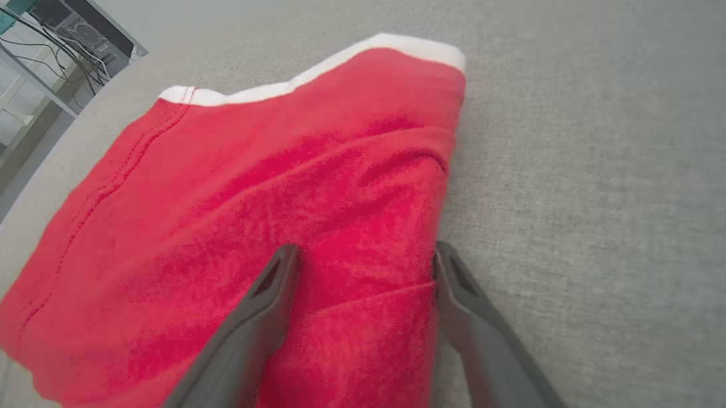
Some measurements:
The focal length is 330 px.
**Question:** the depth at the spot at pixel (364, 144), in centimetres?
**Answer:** 10.0 centimetres

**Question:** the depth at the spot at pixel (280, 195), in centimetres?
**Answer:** 10.4 centimetres

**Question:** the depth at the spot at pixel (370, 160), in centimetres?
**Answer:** 9.8 centimetres

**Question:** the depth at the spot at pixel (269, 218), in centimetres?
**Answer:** 10.4 centimetres

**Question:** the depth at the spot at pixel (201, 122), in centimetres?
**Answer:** 14.7 centimetres

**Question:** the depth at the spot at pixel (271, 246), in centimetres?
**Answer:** 10.4 centimetres

